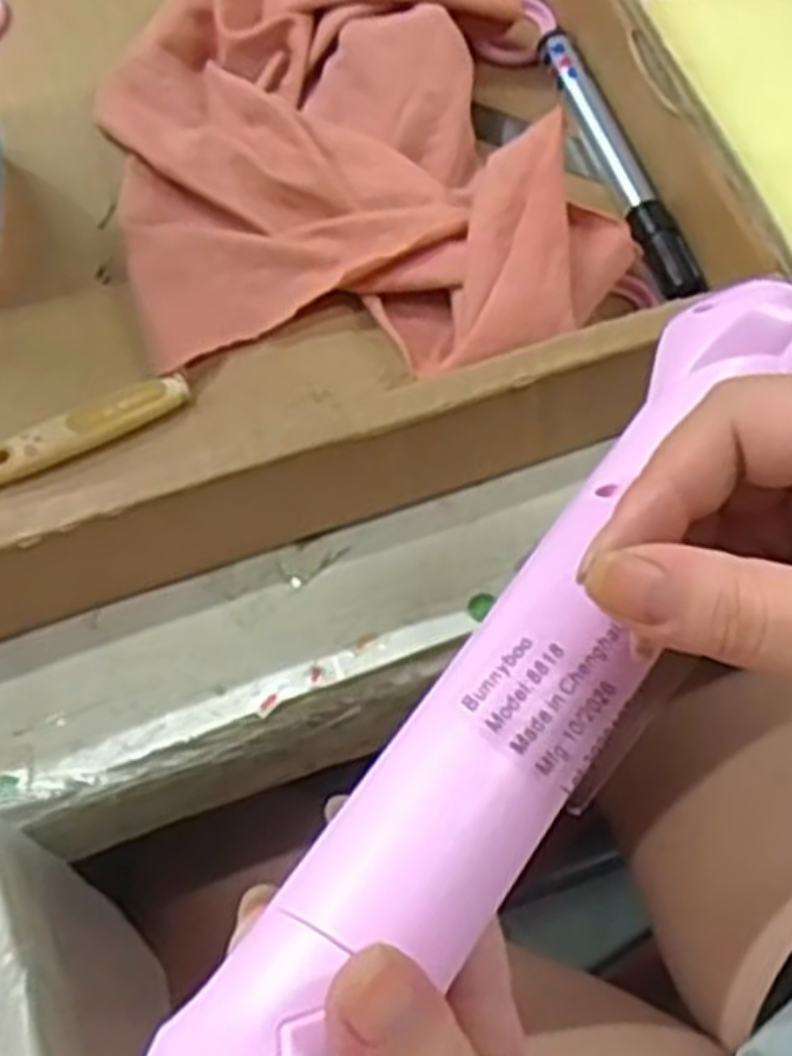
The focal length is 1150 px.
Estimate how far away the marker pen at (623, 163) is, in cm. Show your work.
Edge pixels: (550, 31), (689, 297)
Physical size across the line of sight ~ 11.7 cm
Apparent size = sqrt((689 - 550)**2 + (297 - 31)**2) = 300 px
Distance = focal length * physical size / apparent size = 1150 * 11.7 / 300 = 44.9 cm
